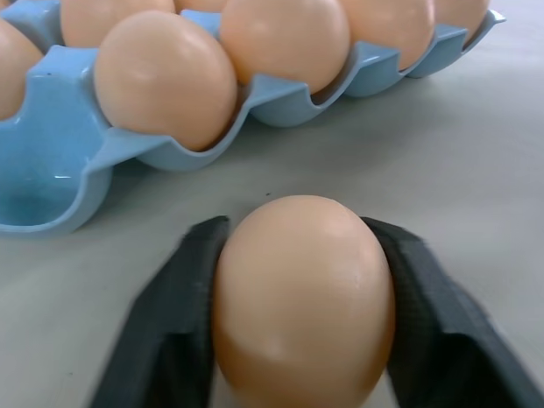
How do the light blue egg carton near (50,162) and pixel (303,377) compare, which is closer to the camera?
The closer one is pixel (303,377).
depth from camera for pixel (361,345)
Its depth is about 64 millimeters.
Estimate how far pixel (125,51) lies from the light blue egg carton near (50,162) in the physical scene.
Roughly 46 millimeters.
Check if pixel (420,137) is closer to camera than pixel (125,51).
no
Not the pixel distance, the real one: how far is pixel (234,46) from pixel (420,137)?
Around 89 millimeters, point to point.
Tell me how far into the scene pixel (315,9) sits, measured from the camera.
The depth is 100 millimeters.
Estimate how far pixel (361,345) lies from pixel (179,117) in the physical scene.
I'd say 72 millimeters.
